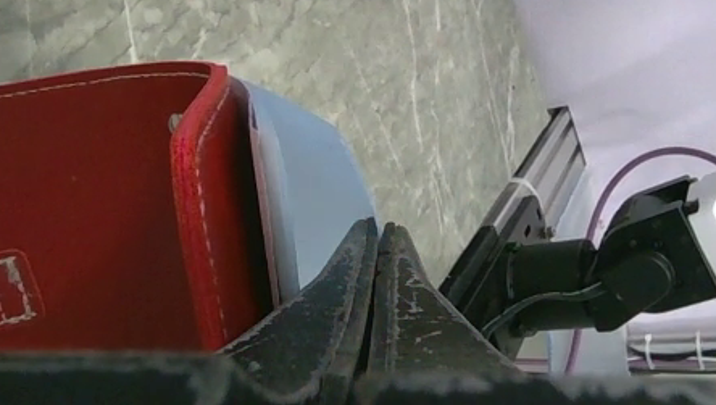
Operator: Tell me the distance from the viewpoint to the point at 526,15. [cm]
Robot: Roughly 69.7 cm.
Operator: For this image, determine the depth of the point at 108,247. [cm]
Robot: Roughly 19.0 cm.
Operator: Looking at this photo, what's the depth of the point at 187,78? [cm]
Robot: Roughly 17.5 cm.
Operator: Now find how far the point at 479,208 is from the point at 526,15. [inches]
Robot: Roughly 11.2 in.
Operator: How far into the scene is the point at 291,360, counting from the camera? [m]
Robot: Roughly 0.079 m.
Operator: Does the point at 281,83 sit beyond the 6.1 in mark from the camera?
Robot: Yep.
